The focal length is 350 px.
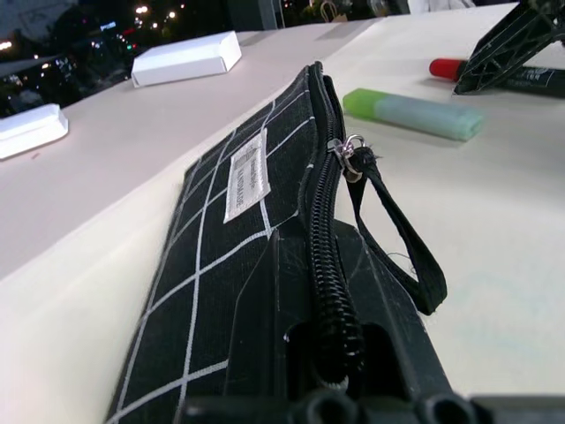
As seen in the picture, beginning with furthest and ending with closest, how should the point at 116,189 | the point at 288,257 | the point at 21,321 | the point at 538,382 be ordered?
the point at 116,189 → the point at 21,321 → the point at 538,382 → the point at 288,257

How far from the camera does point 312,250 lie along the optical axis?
7.5 centimetres

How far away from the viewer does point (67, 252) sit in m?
0.234

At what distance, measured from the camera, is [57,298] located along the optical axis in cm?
19.8

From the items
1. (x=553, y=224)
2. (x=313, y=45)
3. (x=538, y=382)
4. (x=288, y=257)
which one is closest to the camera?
(x=288, y=257)

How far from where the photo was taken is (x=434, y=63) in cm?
31.8

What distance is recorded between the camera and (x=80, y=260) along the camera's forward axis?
0.731 ft

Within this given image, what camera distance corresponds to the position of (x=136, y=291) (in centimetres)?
18.7

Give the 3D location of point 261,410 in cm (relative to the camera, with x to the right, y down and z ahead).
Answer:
(-0.3, 2.9, 5.1)

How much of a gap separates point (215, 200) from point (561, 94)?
9.93 inches

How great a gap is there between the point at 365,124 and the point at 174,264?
0.628 feet

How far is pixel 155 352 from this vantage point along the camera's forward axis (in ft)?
0.452

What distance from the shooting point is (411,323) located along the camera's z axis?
65mm

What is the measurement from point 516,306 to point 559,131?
5.86 inches

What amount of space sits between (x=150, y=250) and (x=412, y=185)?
16.3 centimetres

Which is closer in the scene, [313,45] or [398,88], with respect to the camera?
[398,88]

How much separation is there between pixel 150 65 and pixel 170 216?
1.392ft

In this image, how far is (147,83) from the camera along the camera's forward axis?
575 millimetres

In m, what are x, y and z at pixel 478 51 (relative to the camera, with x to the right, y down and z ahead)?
(0.151, -0.125, 0.264)

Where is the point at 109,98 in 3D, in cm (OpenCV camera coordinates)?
(-28.7, -19.3, 57.7)

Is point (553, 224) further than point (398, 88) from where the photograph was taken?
No

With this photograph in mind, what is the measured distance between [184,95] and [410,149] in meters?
0.353

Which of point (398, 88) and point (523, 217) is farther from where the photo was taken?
point (398, 88)
